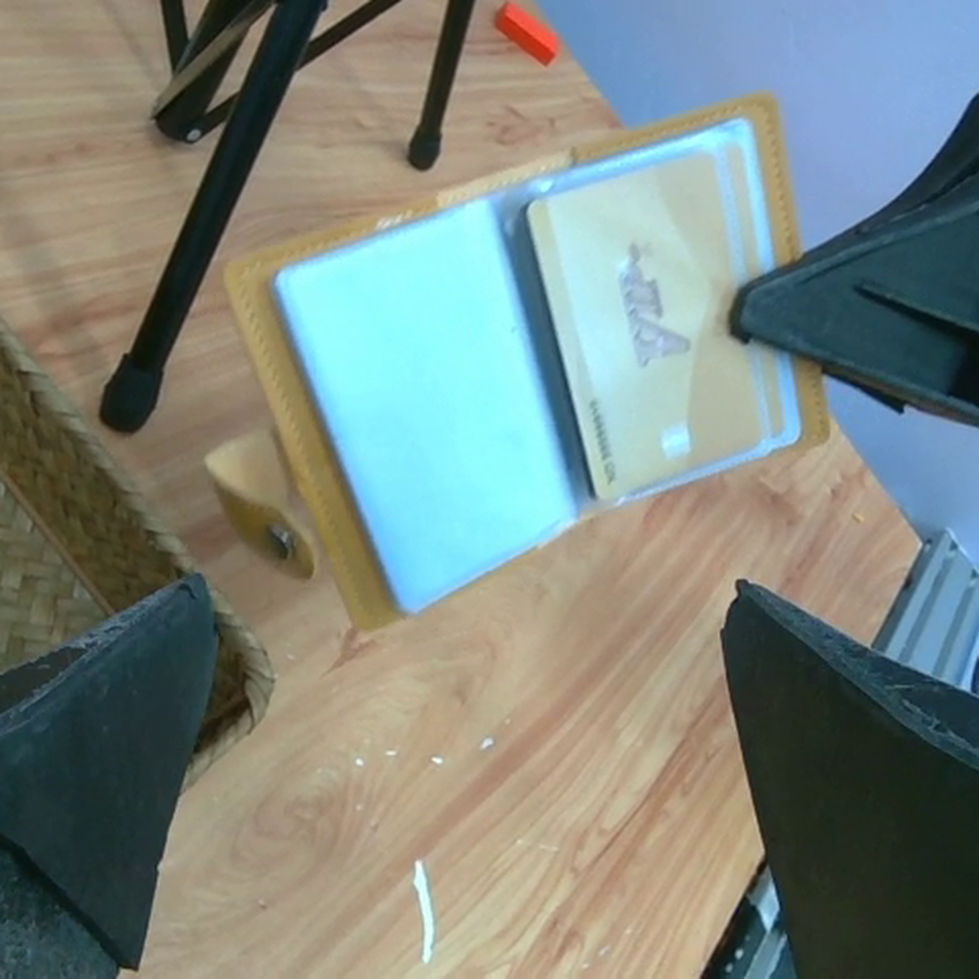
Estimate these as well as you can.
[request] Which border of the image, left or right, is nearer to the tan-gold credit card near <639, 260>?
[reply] Right
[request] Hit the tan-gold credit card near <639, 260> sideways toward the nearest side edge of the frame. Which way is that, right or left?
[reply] Right
